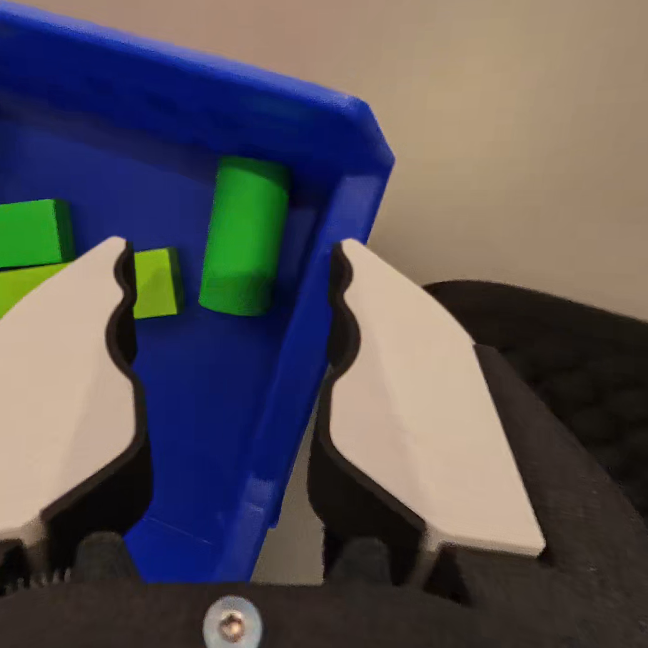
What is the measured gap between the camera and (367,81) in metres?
0.205

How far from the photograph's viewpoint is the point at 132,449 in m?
0.070

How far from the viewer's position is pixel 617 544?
72 millimetres

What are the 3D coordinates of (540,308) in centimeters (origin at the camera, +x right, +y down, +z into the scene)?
(8.0, -0.8, 21.1)

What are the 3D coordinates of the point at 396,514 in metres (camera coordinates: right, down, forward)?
(0.008, 0.024, 0.070)

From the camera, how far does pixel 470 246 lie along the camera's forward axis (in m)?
0.219

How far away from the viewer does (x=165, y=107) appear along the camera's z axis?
157 millimetres

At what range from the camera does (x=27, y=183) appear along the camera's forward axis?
0.215m

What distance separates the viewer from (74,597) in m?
0.051

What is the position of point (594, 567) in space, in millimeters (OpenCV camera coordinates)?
(30, 28, 69)

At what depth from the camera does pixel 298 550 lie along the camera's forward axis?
25.4 cm

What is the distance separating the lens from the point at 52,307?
0.299 ft
